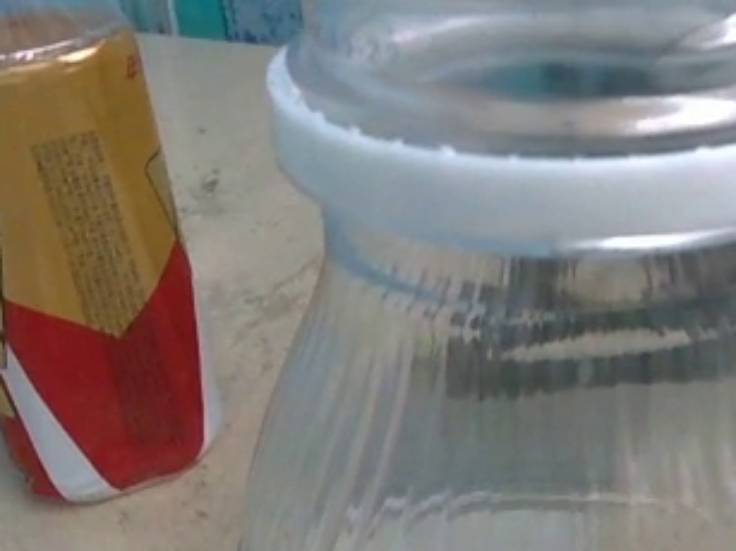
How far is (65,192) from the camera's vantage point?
10.19 inches

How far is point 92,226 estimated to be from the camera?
266 millimetres

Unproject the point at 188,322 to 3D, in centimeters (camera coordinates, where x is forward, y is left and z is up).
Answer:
(29.7, 5.4, -1.4)

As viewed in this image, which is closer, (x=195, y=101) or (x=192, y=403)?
(x=192, y=403)

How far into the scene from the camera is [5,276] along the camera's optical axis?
0.265 meters

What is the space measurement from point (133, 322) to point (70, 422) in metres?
0.035

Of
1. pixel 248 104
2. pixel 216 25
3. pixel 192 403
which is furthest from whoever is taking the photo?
pixel 216 25

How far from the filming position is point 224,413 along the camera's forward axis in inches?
13.48

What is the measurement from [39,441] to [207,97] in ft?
1.312

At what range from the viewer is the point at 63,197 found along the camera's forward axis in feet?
0.850

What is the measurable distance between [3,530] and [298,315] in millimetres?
141

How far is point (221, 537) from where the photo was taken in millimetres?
289

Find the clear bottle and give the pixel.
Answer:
[566, 425]

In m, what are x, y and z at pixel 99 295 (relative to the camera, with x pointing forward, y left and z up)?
(0.274, 0.074, -0.006)

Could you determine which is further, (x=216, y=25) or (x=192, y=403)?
(x=216, y=25)

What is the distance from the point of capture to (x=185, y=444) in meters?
0.308

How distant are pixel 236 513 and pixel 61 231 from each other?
0.332 ft

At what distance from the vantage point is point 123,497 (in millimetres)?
310
